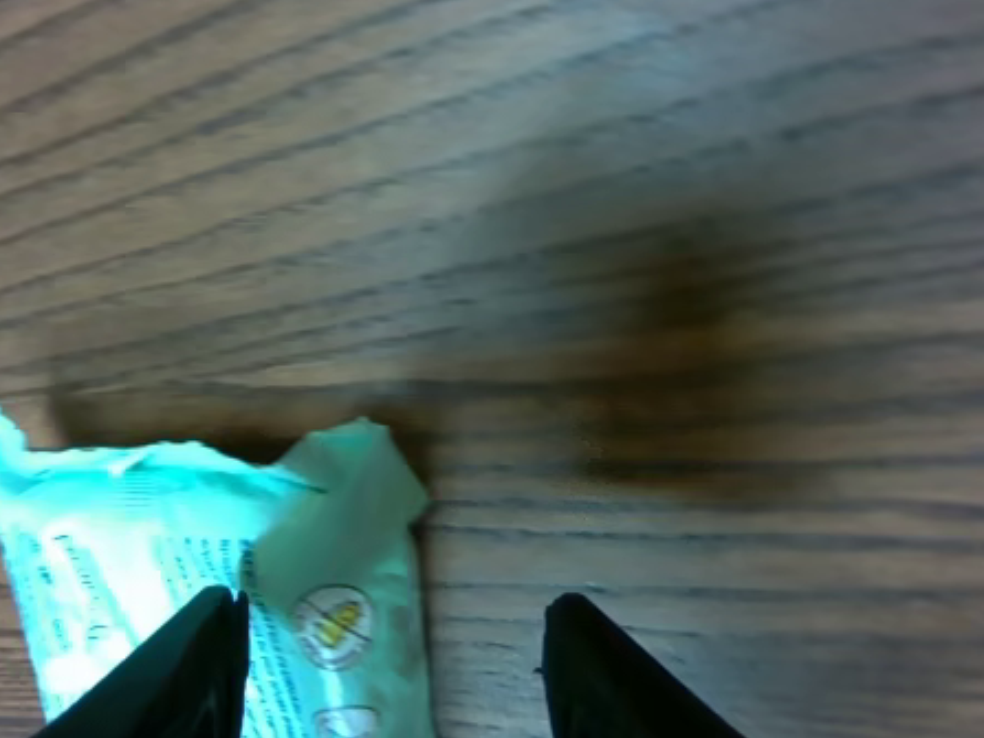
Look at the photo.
end effector approach distance the teal packet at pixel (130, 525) = 0.8 inches
the teal packet lateral offset from the jaws = Left by 1.7 inches
